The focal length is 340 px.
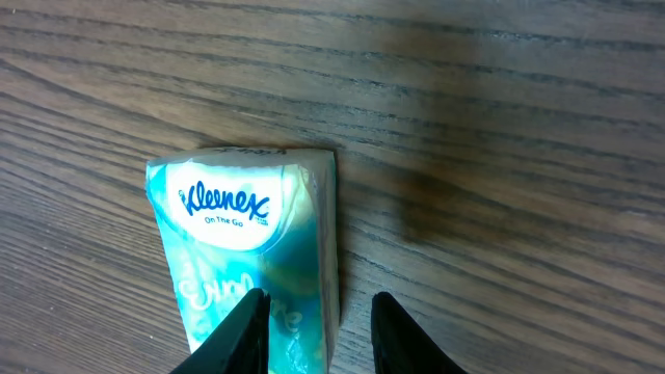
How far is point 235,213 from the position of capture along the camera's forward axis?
0.091m

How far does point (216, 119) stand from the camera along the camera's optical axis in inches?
4.47

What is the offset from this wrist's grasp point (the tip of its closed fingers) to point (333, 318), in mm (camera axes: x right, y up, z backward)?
(1, -10, -18)

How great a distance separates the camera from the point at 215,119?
11.4 centimetres

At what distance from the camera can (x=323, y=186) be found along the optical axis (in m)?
0.097

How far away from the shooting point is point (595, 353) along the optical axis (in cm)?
10.7

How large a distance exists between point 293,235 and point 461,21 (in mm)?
71

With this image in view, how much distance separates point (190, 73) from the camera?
11.1cm

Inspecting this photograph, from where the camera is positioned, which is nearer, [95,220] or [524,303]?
[524,303]

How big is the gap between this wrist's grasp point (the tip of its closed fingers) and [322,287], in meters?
0.007

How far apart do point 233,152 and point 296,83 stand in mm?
29

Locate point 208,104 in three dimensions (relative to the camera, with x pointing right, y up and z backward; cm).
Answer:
(-4.1, 2.7, -11.3)

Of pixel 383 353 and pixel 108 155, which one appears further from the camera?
pixel 108 155

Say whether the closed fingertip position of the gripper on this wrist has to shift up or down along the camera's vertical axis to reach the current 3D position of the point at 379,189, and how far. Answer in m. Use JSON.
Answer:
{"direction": "up", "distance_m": 0.034}

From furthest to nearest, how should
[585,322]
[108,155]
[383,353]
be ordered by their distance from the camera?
1. [108,155]
2. [585,322]
3. [383,353]

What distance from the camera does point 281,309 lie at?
0.097 metres

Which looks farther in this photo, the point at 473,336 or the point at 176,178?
the point at 473,336

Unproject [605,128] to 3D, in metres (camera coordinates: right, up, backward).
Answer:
(0.071, 0.015, -0.086)

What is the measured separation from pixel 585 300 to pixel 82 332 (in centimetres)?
22.1

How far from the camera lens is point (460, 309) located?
11.3cm

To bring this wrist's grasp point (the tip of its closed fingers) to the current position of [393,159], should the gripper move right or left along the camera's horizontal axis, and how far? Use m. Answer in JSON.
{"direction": "right", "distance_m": 0.020}

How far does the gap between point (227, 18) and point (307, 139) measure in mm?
44

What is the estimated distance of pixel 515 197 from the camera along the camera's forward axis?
97 mm

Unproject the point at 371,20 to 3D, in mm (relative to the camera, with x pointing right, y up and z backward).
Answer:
(11, 45, -92)

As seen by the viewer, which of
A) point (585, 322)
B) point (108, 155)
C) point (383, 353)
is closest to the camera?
point (383, 353)

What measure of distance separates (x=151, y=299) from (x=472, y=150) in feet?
0.481
